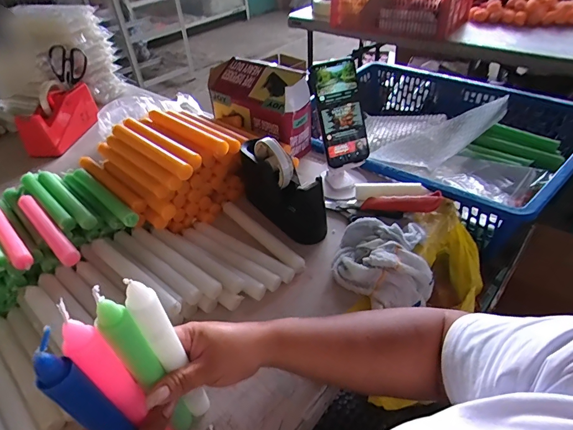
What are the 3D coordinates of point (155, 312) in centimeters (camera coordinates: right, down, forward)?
(-9.8, 7.2, 27.6)

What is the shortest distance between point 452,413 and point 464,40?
1.297m

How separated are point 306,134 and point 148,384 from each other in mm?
555

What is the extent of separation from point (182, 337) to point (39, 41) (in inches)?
42.19

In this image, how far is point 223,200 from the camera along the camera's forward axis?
2.169ft

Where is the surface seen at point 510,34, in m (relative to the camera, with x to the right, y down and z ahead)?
(0.695, -0.561, 1.151)

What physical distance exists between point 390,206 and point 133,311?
0.443m

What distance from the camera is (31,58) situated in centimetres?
102.4

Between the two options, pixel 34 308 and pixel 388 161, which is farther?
pixel 388 161

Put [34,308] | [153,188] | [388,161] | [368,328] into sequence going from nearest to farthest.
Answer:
[368,328]
[34,308]
[153,188]
[388,161]

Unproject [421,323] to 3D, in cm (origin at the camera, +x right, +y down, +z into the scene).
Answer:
(13.9, 11.2, 38.1)

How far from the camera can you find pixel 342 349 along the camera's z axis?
0.365m

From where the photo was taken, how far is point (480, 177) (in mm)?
746

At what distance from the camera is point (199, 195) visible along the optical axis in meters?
0.615

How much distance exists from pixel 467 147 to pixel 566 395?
0.697 meters

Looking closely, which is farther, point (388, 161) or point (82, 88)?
point (82, 88)

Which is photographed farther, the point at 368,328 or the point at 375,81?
the point at 375,81

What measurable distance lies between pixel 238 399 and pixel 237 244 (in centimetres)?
22.7

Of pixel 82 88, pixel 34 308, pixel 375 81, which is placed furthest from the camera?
pixel 375 81

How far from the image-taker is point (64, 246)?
0.498 m

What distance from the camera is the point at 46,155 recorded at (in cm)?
84.8

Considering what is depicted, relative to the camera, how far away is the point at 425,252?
0.560 meters

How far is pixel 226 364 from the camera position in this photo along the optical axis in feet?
1.086
